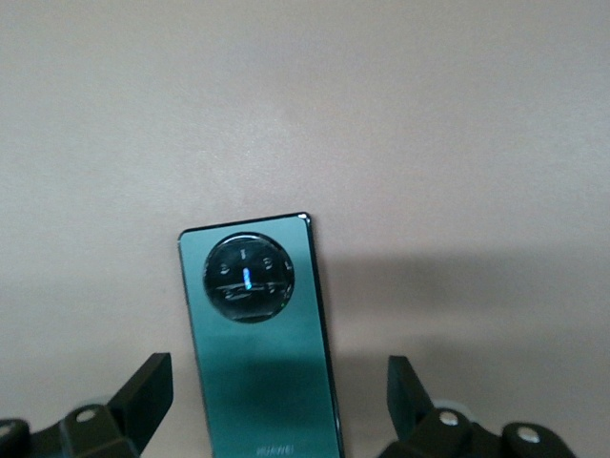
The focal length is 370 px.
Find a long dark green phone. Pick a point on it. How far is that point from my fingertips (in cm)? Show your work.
Where the fingertips would meet: at (283, 364), depth ≈ 16.4 cm
Long dark green phone: at (249, 271), depth ≈ 18.5 cm
Forward = object depth − fingertip depth = 18.5 − 16.4 = 2.1 cm
Right of the fingertips ≈ -1.8 cm
Down from the fingertips ≈ -3.9 cm
Total distance = √(forward² + right² + down²) = √(2.1² + (-1.8)² + (-3.9)²) = 4.8 cm
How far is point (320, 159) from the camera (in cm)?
19.9
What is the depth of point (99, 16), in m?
0.204
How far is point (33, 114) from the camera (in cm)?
20.8
